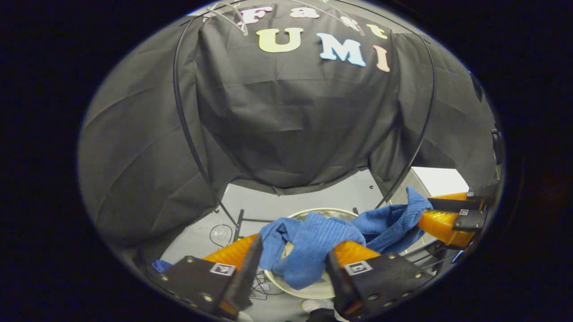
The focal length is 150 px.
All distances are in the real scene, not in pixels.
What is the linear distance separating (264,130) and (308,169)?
0.46 meters

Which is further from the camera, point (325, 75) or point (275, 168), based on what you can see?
point (275, 168)

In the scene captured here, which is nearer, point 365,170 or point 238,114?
point 238,114

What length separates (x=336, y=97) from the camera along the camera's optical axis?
0.73 meters

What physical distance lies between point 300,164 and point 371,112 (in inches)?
26.28

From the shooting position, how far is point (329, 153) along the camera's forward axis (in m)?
0.98

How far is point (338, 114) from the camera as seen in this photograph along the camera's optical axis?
0.80m

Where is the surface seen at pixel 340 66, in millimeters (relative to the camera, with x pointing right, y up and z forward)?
(318, 639, 614)

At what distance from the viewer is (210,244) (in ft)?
2.78

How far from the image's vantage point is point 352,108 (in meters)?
0.77

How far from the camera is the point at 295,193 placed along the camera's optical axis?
1132 mm

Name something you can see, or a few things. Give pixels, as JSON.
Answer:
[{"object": "blue ribbed garment", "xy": [313, 244]}, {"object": "laundry hamper", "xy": [333, 210]}]

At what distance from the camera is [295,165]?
1030 millimetres

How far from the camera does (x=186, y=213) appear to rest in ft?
2.85

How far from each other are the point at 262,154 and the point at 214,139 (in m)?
0.37

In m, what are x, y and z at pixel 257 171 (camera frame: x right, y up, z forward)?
(-0.220, -0.071, 1.069)

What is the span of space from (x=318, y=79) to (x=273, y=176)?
83.2 centimetres

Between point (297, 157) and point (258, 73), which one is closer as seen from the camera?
point (258, 73)
